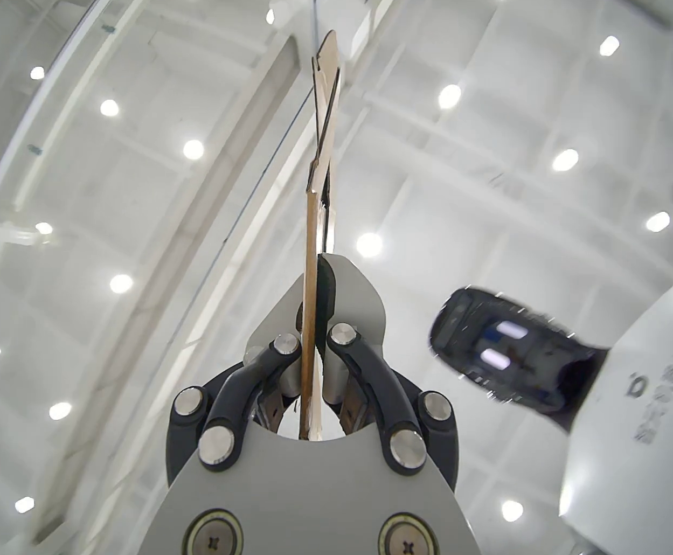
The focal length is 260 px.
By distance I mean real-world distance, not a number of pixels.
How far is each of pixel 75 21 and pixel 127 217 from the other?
2.759 meters

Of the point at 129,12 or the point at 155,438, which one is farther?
the point at 155,438

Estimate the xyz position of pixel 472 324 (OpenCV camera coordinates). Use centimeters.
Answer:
(21.9, 7.8, 42.6)

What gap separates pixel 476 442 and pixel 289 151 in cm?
444.8

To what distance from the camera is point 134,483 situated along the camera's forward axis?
3.534m

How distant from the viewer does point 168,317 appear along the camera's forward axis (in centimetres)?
357.3

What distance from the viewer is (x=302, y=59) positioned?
3.282 m

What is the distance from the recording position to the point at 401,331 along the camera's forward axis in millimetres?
3406

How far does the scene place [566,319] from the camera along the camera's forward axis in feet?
10.275

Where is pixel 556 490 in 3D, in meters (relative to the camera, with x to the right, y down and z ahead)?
(2.968, 2.867, 3.271)

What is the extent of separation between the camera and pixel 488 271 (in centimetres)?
321.2

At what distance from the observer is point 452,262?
3.314 metres

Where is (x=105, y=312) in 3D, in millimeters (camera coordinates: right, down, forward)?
(-3135, 483, 3278)

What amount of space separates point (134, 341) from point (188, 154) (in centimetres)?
264.7

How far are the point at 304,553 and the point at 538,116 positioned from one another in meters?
4.477

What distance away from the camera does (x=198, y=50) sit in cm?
319.9

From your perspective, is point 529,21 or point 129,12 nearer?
point 129,12

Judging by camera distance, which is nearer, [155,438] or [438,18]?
[438,18]

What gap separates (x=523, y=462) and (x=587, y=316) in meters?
2.062

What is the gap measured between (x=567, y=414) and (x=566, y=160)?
4.084 meters

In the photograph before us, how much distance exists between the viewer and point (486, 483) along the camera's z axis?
132.41 inches
